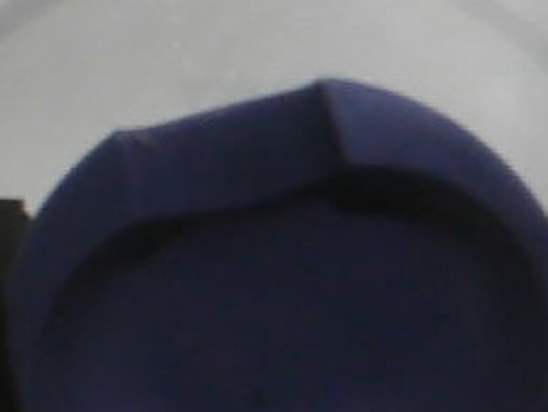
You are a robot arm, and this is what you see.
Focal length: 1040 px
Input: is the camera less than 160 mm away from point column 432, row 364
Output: yes
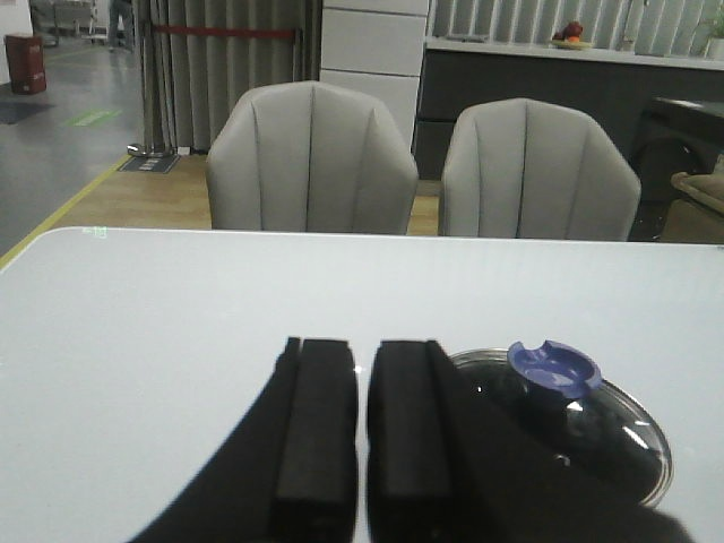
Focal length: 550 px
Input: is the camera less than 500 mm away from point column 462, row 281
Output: no
